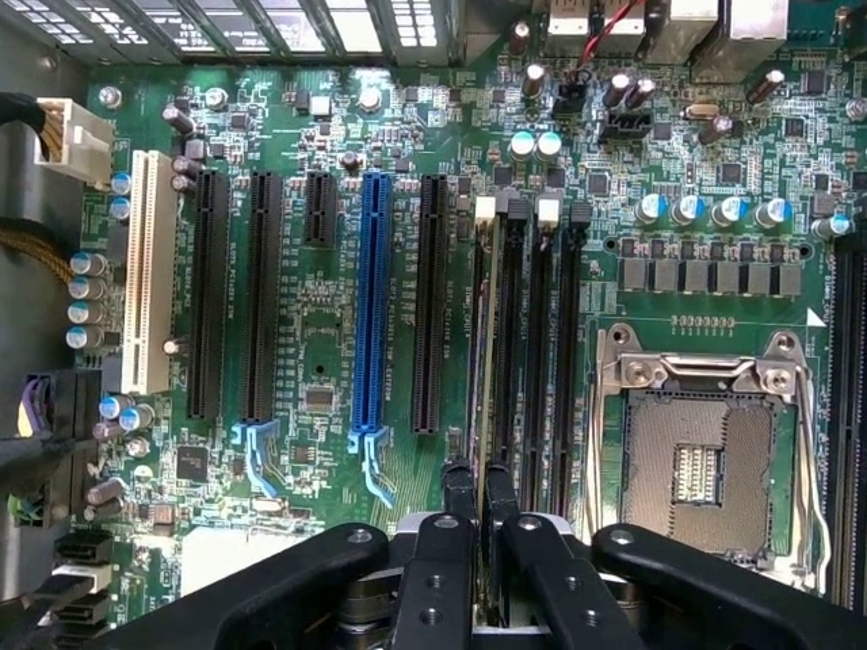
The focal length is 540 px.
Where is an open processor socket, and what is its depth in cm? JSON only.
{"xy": [705, 462], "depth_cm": 18.3}
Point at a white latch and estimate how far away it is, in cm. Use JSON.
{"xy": [484, 209], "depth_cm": 17.3}
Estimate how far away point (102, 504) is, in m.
0.19
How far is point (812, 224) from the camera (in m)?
0.18
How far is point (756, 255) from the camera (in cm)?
18.4
